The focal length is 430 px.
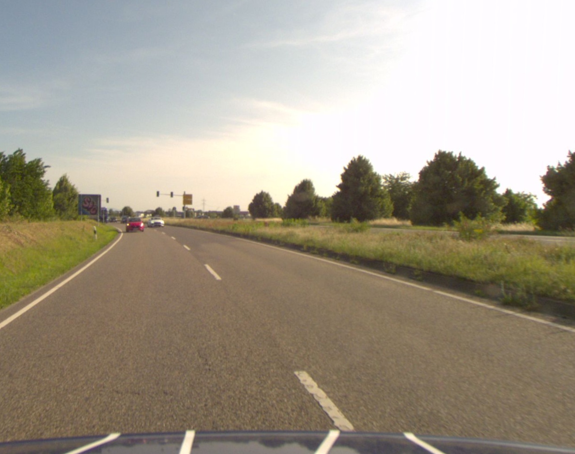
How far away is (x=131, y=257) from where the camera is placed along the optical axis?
1604cm

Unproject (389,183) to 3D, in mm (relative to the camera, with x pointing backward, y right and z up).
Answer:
(-73669, 15036, 6909)

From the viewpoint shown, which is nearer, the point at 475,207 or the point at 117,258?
the point at 117,258

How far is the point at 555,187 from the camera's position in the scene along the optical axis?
32.6 meters

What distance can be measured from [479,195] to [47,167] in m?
38.5

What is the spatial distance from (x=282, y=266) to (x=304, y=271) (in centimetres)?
123

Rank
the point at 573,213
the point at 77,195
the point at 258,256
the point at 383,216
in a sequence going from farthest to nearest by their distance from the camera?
the point at 383,216 > the point at 77,195 > the point at 573,213 > the point at 258,256

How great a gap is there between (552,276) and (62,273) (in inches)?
437

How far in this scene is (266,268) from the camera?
12719 mm

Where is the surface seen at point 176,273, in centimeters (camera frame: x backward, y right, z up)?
(-1171, -325, -132)

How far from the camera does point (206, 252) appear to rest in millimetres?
17623

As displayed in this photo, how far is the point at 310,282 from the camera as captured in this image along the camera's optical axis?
10.2m

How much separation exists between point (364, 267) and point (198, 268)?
4.72 m

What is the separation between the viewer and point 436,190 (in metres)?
46.4

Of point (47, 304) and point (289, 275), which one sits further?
point (289, 275)

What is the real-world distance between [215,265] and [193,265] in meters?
0.70

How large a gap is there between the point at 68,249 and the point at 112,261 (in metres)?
3.29

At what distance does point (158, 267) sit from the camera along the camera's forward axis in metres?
13.0

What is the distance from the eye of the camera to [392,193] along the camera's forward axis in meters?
69.3

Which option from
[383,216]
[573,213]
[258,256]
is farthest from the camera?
[383,216]

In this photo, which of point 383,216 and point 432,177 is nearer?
point 432,177

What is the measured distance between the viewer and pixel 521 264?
969cm

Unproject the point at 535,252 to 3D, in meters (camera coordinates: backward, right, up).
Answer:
(-12.25, 5.83, -0.61)
